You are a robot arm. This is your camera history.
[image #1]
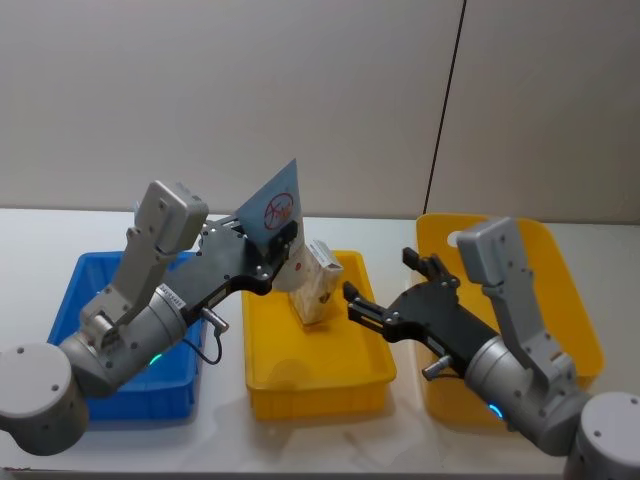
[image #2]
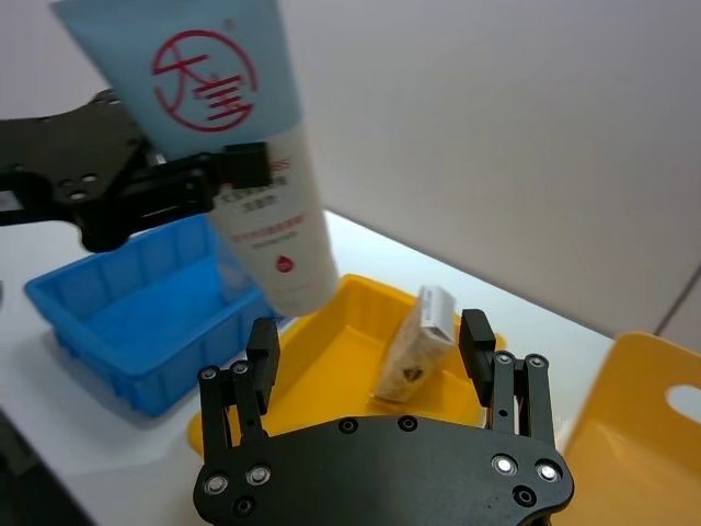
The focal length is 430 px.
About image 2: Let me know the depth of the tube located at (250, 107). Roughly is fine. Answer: Estimated at 6 inches.
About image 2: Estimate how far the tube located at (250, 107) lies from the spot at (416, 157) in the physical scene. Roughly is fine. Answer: Around 17 inches, point to point.
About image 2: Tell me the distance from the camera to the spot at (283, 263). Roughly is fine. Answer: 8 inches or so.
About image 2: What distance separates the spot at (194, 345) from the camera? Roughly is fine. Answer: It's about 15 inches away.
